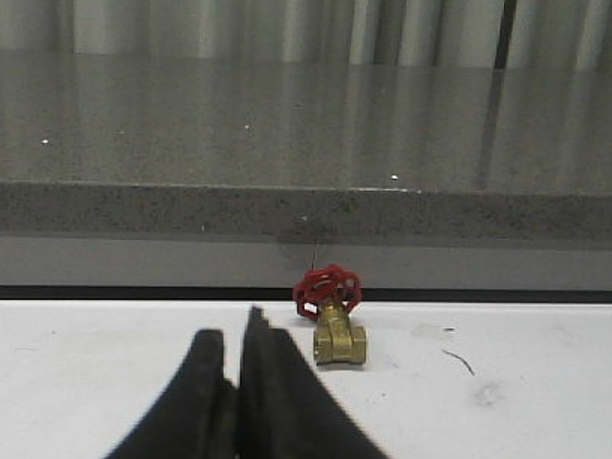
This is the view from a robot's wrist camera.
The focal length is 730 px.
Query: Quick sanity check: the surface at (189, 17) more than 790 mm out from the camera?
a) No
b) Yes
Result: b
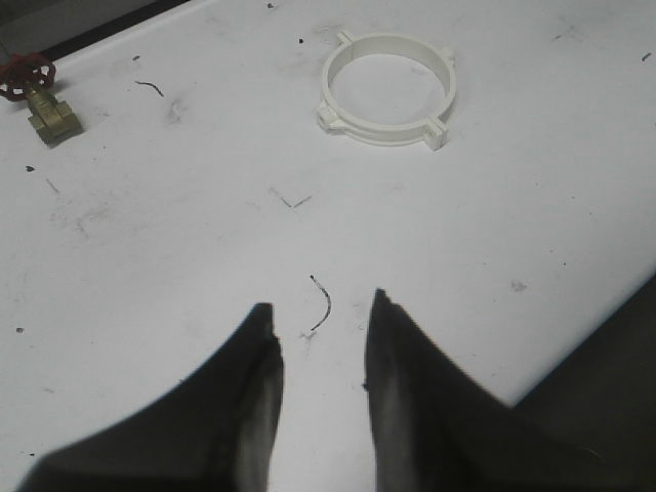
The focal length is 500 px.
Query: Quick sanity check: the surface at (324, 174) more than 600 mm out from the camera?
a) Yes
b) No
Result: b
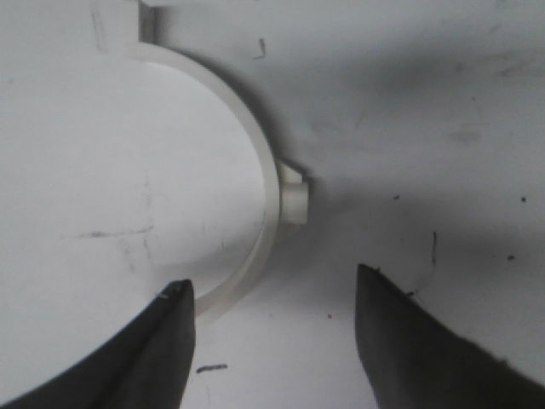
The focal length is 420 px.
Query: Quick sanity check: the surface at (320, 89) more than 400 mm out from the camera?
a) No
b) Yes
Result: a
